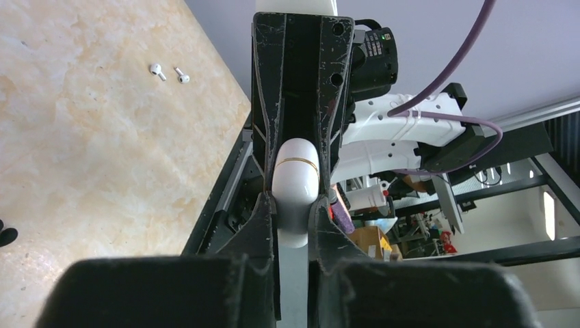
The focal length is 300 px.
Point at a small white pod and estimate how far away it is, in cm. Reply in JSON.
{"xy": [297, 173], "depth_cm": 13.3}
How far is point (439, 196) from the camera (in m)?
1.10
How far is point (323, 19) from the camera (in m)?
0.19
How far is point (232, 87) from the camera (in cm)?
70.1
